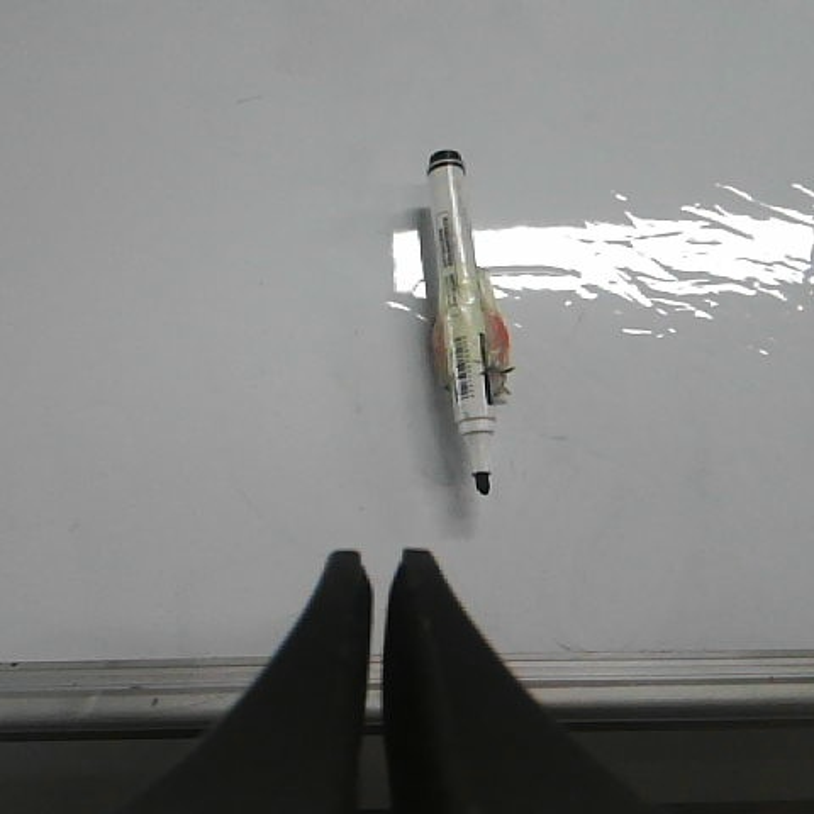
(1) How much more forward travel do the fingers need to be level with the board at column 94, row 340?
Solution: 21.3 centimeters
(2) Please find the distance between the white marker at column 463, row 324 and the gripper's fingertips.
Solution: 19.8 centimeters
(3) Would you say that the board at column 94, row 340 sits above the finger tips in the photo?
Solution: yes
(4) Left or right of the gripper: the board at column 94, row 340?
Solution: left
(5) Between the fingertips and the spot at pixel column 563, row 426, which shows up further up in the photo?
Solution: the spot at pixel column 563, row 426
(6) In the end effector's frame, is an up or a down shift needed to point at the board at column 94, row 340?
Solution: down
